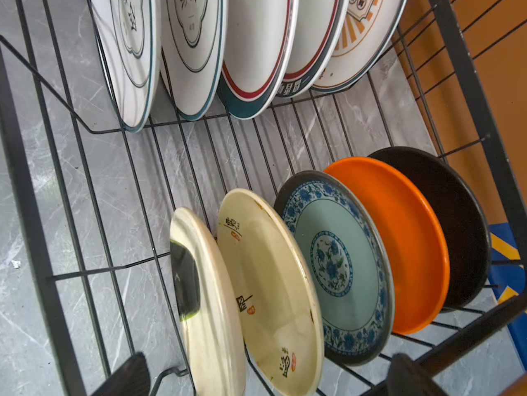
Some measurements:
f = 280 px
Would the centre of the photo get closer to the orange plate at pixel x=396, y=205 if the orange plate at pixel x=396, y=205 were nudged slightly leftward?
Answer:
yes
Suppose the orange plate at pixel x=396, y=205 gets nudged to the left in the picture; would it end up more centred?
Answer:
yes
